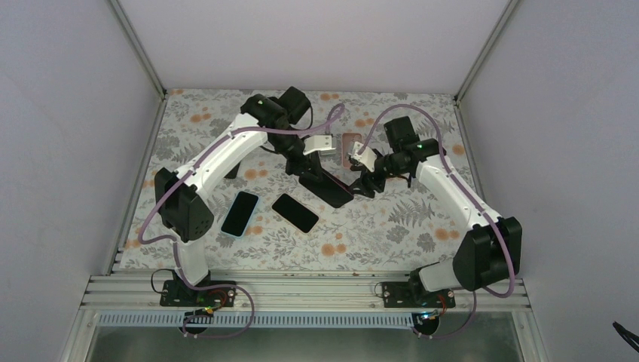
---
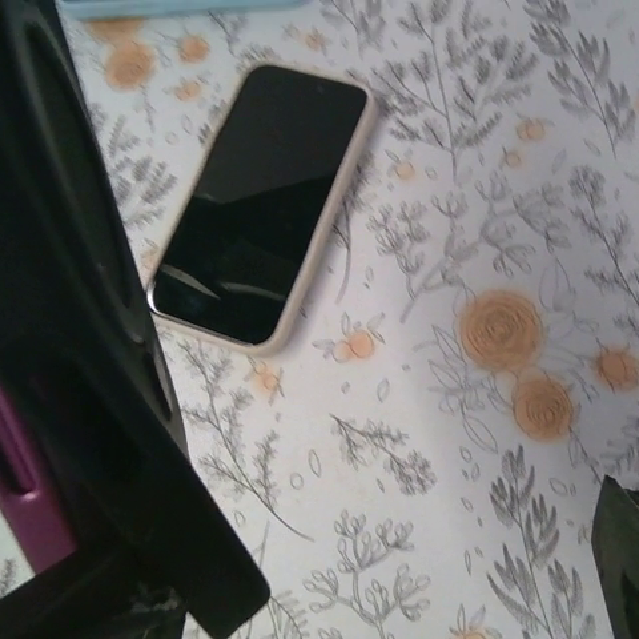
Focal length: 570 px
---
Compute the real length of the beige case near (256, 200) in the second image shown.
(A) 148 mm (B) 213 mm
A
